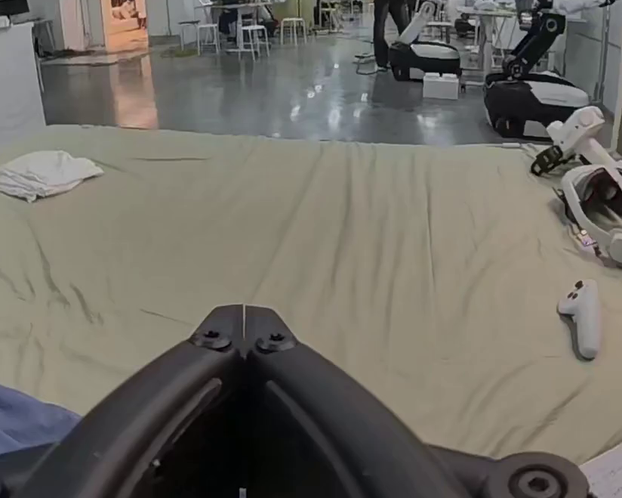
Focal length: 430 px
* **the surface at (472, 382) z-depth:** 0.5 meters.
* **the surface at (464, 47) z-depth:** 4.1 meters.
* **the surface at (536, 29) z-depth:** 2.3 meters.
